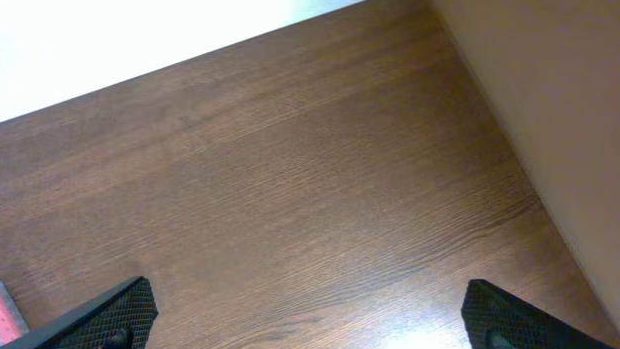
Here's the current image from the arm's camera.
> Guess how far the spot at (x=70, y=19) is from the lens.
345 millimetres
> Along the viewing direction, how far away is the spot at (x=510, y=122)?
490 millimetres
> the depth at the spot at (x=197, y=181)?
451 millimetres
